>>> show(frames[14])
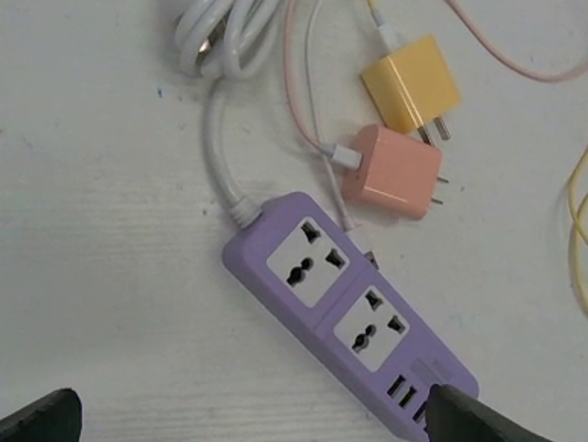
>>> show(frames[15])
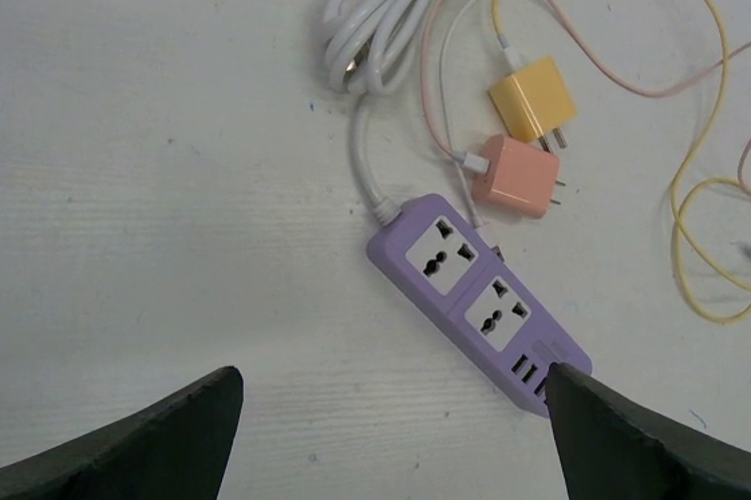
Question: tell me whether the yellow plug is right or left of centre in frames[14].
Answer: right

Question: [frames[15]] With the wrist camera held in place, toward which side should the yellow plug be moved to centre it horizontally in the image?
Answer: left

